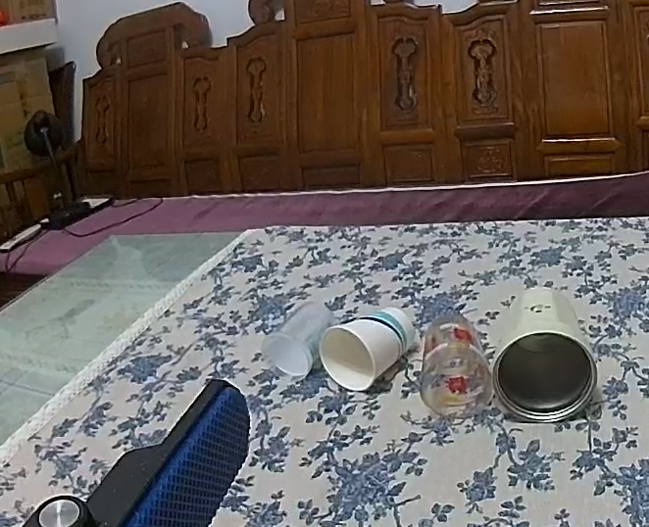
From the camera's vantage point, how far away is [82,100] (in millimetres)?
2200

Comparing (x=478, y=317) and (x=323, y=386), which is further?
(x=478, y=317)

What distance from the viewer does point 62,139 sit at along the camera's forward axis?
2053mm

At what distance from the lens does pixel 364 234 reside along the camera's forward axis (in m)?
1.02

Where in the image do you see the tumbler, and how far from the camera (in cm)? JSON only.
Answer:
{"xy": [547, 358], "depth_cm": 50.2}

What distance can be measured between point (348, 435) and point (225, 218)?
1.20 metres

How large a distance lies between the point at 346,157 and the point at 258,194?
308 mm

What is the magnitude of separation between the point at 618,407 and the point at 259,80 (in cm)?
160.1

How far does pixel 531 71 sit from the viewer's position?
1.48 m

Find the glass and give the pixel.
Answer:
(456, 358)

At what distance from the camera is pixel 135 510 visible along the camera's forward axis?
0.283 feet

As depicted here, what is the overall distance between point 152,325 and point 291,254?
0.880ft

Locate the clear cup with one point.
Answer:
[298,337]

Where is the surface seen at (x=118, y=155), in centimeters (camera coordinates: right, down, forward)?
(-79.3, -38.2, 216.1)

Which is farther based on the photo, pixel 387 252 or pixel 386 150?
pixel 386 150

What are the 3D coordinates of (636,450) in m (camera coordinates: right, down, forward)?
(0.246, 0.160, 0.431)

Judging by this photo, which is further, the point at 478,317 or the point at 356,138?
the point at 356,138

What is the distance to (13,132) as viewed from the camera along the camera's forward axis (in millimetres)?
2001

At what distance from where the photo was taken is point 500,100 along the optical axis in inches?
60.27

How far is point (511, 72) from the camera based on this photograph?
1505 mm
